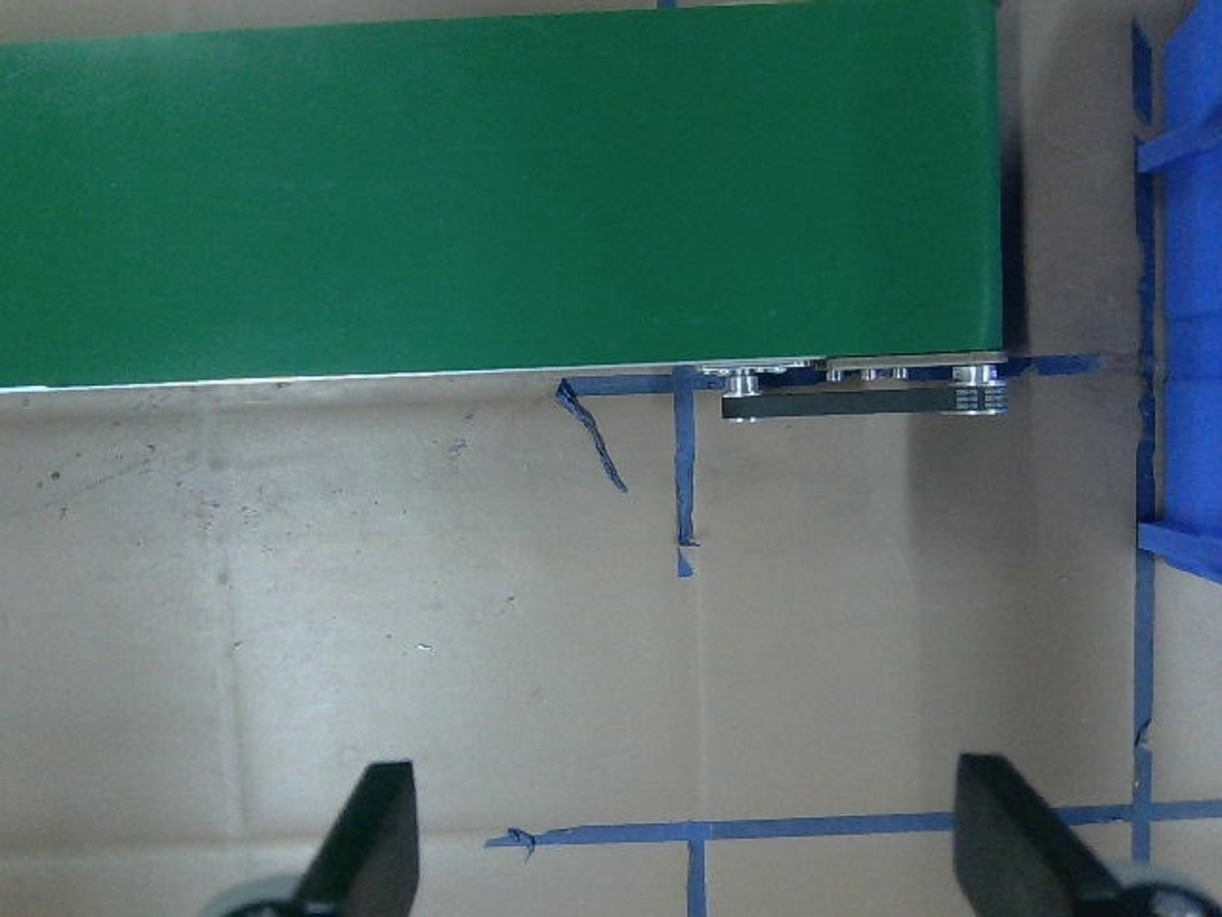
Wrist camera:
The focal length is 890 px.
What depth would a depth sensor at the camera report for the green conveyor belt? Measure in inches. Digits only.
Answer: 15
